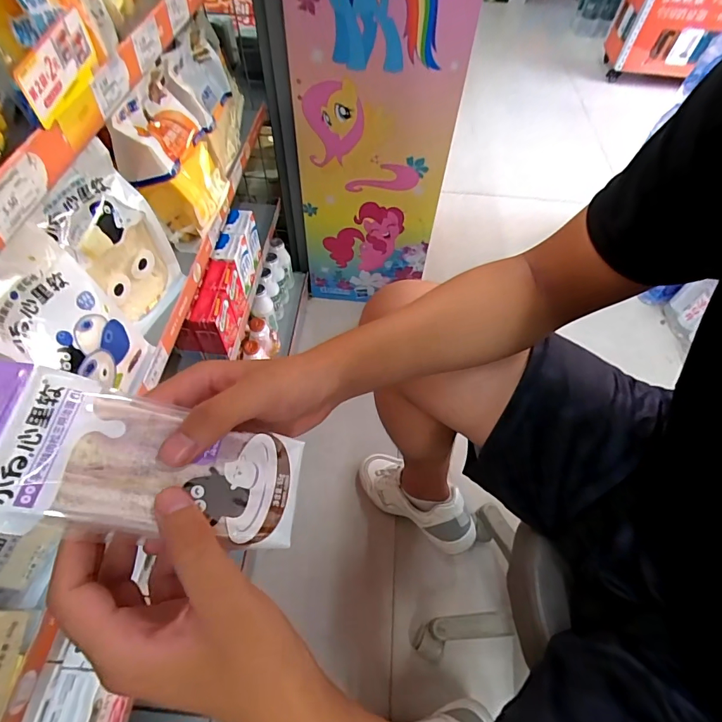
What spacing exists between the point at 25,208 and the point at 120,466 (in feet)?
0.613

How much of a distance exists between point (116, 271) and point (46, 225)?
79 mm

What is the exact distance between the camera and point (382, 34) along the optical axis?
674mm

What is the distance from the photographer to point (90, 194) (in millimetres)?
387

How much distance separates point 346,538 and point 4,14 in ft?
2.767

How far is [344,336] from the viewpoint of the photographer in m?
0.320

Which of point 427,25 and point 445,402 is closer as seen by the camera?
point 445,402

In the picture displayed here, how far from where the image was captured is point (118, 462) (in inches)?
8.06

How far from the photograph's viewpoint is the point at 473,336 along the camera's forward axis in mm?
361

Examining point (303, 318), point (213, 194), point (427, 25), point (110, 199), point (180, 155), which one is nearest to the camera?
point (110, 199)

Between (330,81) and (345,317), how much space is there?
642 mm

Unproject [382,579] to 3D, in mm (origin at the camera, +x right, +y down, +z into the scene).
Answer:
(42, 429, 804)

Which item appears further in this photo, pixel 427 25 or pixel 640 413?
pixel 427 25

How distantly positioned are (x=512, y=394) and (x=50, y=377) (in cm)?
36.9

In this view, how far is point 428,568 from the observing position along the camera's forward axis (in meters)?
0.820

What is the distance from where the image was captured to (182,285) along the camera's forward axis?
52.3 centimetres

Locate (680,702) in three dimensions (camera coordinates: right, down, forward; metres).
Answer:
(0.231, 0.247, 0.297)

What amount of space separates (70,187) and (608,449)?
56.5 cm

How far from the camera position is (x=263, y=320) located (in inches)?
35.24

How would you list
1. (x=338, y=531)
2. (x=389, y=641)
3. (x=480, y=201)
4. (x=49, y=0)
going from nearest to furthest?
(x=49, y=0)
(x=389, y=641)
(x=338, y=531)
(x=480, y=201)

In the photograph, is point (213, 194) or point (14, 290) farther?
point (213, 194)

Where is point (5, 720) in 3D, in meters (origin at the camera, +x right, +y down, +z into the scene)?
(-0.248, 0.251, 0.286)

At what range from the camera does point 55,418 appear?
195 millimetres
